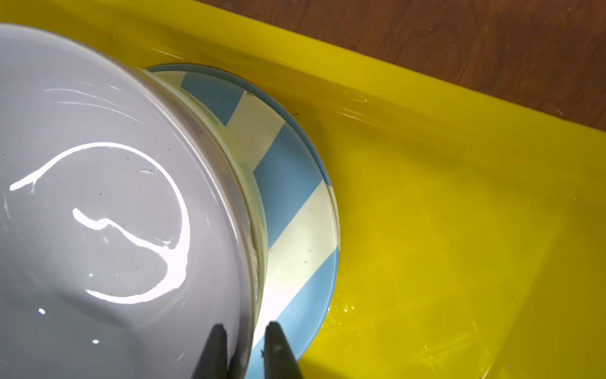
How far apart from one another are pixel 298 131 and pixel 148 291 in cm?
10.9

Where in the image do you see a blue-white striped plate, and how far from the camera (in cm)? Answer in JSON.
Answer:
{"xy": [293, 187], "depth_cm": 17.7}

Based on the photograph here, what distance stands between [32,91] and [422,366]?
282 mm

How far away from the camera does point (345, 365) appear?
0.804ft

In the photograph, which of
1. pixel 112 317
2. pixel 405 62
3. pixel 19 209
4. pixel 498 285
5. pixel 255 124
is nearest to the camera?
pixel 19 209

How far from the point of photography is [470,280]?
0.769ft

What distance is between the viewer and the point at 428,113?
126mm

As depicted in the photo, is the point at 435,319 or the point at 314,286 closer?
the point at 314,286

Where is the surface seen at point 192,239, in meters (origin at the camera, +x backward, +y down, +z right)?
(-0.127, 0.021, -0.050)

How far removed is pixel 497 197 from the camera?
0.738 feet

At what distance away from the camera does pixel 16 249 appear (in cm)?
10.8

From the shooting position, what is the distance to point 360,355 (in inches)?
9.60

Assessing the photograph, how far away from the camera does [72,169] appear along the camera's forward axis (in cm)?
11.0

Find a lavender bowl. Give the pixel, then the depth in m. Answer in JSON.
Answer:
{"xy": [24, 234], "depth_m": 0.108}

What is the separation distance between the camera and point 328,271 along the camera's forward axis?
0.183 m

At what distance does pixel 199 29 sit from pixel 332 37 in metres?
0.119

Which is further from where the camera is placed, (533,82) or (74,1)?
(533,82)

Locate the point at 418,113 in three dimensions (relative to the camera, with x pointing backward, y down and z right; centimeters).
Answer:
(-12.8, -2.9, 4.4)

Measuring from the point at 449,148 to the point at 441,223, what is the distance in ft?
0.157
